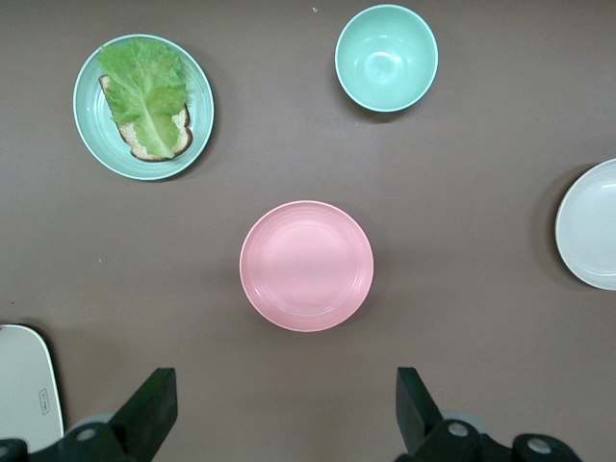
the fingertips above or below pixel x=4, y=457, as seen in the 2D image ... above
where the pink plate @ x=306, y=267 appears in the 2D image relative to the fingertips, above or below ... above
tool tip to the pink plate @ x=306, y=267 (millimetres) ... 411
